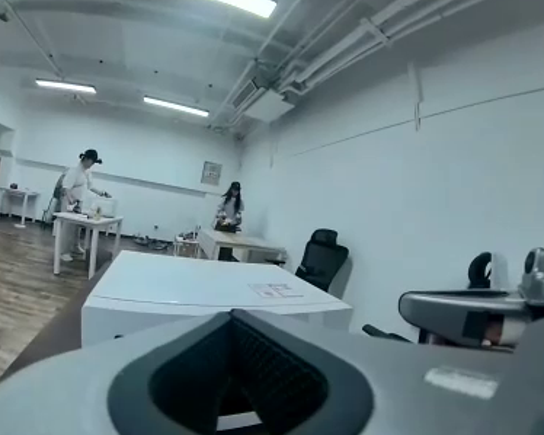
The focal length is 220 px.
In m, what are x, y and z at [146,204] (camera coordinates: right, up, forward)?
(-2.802, 0.283, 4.382)

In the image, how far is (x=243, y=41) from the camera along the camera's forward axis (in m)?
2.412

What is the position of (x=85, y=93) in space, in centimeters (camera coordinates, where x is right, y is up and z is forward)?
(-384.8, 268.0, 318.0)

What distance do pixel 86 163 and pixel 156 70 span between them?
2.092m

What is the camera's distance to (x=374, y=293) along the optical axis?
1.867 meters

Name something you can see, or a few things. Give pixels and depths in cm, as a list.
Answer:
- microwave (208,298): 31.7 cm

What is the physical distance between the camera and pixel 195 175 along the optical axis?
4.862 metres

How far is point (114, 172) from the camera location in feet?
12.863

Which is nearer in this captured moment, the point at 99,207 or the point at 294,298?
the point at 294,298

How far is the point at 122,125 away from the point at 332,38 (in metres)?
4.362

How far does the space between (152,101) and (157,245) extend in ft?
9.568

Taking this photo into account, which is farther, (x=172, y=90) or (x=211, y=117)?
(x=211, y=117)

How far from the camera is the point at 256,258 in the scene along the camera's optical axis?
3653 millimetres

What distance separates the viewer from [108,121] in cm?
369.4

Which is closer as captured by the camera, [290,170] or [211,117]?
[290,170]

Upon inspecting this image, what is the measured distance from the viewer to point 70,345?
1.148 feet

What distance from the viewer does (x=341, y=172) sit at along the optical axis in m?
2.446

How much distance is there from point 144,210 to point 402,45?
5202 mm
